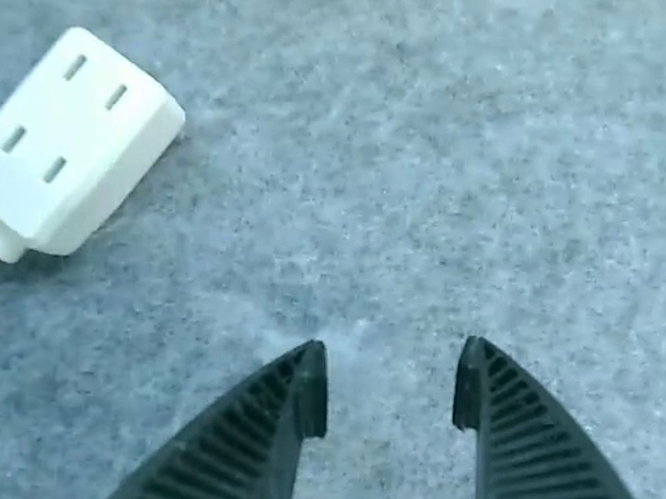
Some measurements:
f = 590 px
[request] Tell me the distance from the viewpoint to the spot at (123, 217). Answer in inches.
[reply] 6.2 inches
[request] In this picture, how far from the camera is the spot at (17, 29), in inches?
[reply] 6.4 inches
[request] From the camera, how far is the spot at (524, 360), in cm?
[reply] 14.8 centimetres
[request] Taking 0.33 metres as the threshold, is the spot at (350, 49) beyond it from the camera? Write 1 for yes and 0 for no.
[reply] 0
